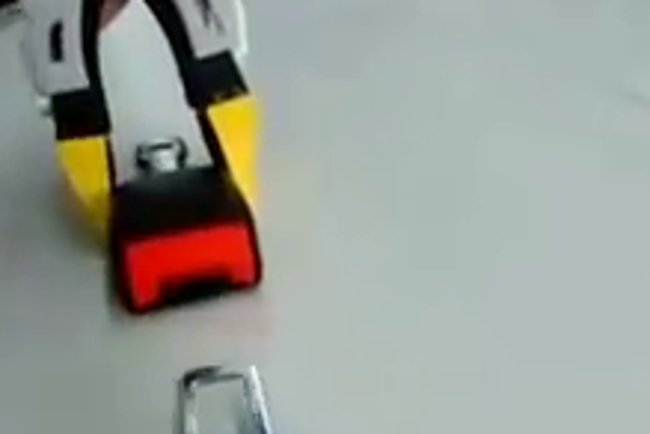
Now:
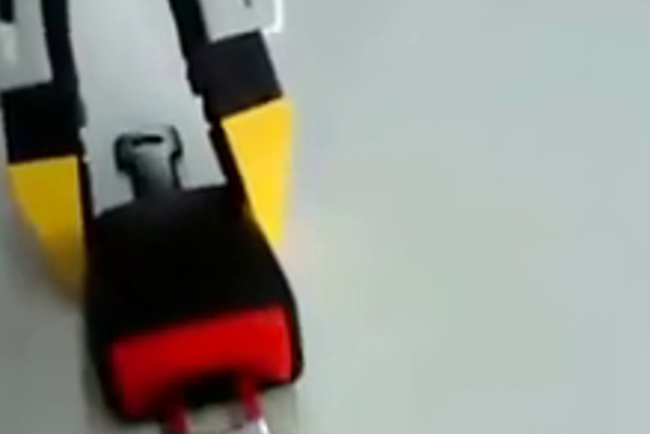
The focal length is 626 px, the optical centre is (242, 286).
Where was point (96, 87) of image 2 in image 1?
[120, 114]
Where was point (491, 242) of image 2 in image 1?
[430, 205]
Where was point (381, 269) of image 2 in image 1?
[338, 225]
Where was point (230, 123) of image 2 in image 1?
[212, 111]
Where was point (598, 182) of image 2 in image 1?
[532, 164]
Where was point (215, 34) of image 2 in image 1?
[199, 54]
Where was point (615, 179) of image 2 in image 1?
[549, 161]
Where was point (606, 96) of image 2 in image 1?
[555, 107]
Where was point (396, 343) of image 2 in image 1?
[343, 267]
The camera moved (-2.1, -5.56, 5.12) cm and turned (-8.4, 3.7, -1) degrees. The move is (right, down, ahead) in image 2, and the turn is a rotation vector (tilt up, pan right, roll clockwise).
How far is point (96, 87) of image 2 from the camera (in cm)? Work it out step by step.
Same point in image 1: (120, 114)
Lens distortion: too large to triangulate
Estimated depth ≈ 32.3 cm
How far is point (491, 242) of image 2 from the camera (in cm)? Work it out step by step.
Same point in image 1: (430, 205)
Lens distortion: too large to triangulate
Estimated depth ≈ 20.3 cm
